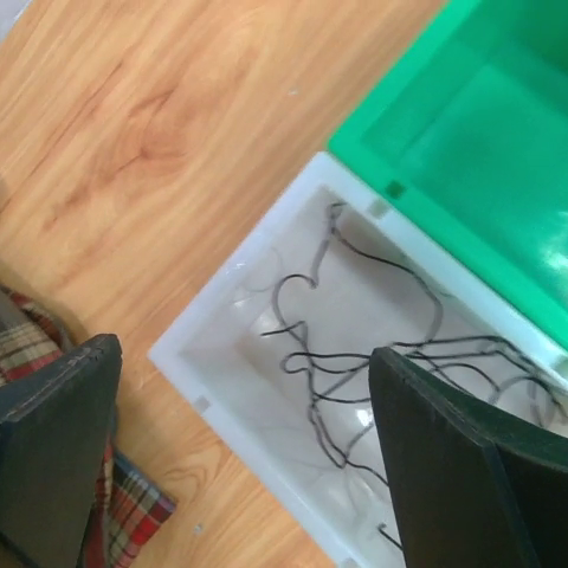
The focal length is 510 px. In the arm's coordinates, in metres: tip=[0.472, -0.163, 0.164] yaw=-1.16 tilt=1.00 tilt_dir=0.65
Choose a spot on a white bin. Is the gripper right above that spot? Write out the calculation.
White bin: pixel (367, 308)
Going straight down, the gripper lands at: (335, 345)
Gap right in the image ≈ 0.018 m
Gap up in the image ≈ 0.021 m
Image right, in the arm's axes = (cos(yaw), sin(yaw)) = (cos(-1.16), sin(-1.16)) = (0.399, -0.917)
Image up, in the arm's axes = (-sin(yaw), cos(yaw)) = (0.917, 0.399)
Move = gap right × image right + gap up × image up = 0.018 × (0.399, -0.917) + 0.021 × (0.917, 0.399) = (0.026, -0.008) m
Goal = tip + move = (0.472, -0.163) + (0.026, -0.008) = (0.498, -0.171) m
Distance to move = √(0.026² + (-0.008)²) = 0.027 m
Lined up (within 0.02 m)? 0.027 ≥ 0.02, so no
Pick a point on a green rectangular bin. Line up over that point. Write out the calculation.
Green rectangular bin: pixel (541, 135)
Going straight down, the gripper lands at: (335, 345)
Gap right in the image ≈ 0.103 m
Gap up in the image ≈ 0.107 m
Image right, in the arm's axes = (cos(yaw), sin(yaw)) = (cos(-1.16), sin(-1.16)) = (0.399, -0.917)
Image up, in the arm's axes = (-sin(yaw), cos(yaw)) = (0.917, 0.399)
Move = gap right × image right + gap up × image up = 0.103 × (0.399, -0.917) + 0.107 × (0.917, 0.399) = (0.139, -0.052) m
Goal = tip + move = (0.472, -0.163) + (0.139, -0.052) = (0.611, -0.215) m
Distance to move = √(0.139² + (-0.052)²) = 0.148 m
Lined up before the move (within 0.02 m)? 0.148 ≥ 0.02, so no
